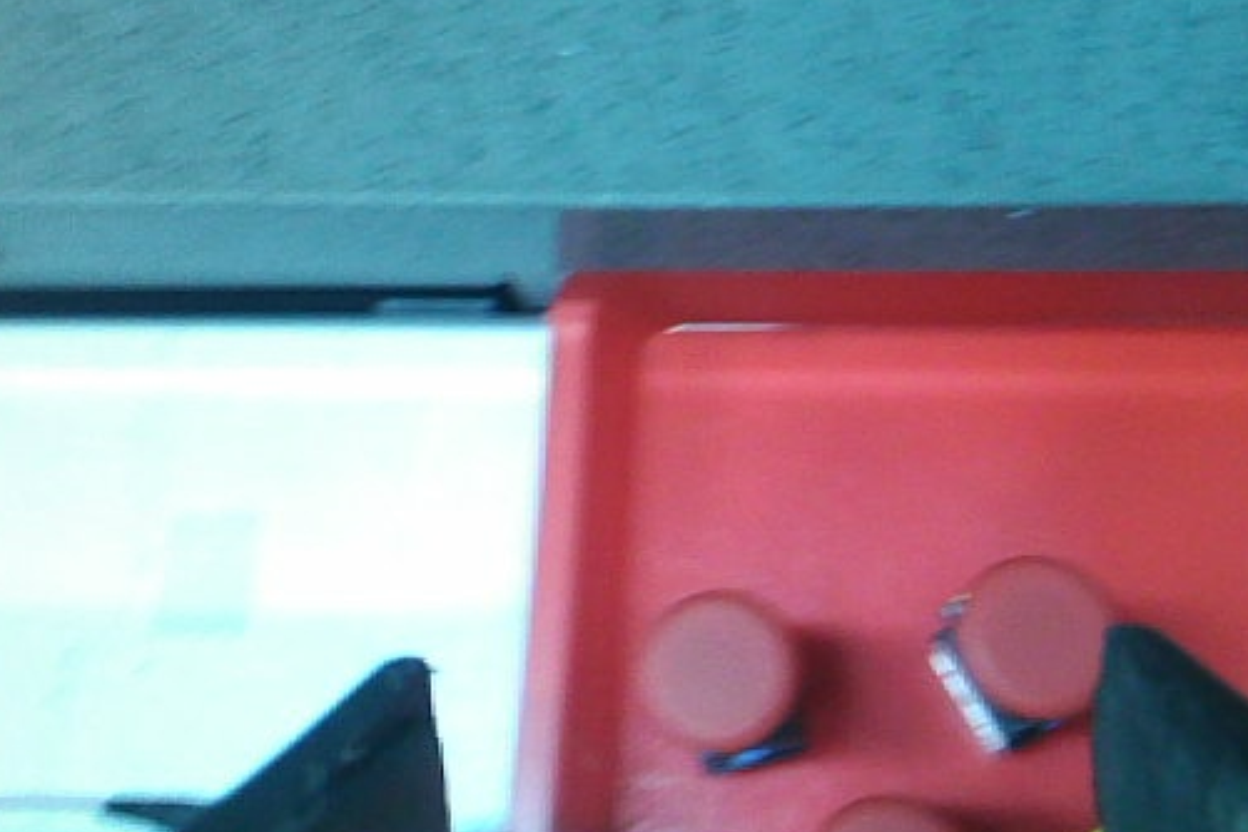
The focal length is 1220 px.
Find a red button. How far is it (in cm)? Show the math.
Pixel: (721, 668)
Opposite edges: (663, 616), (776, 729)
Size in the image = sqrt((776 - 663)^2 + (729 - 616)^2) = 160 px
Actual size: about 3.7 cm
Depth = focal length * actual size / size in the image = 1220 * 3.7 / 160 = 28.2 cm
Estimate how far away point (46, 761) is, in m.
0.367
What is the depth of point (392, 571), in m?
0.383
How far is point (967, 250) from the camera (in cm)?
32.1
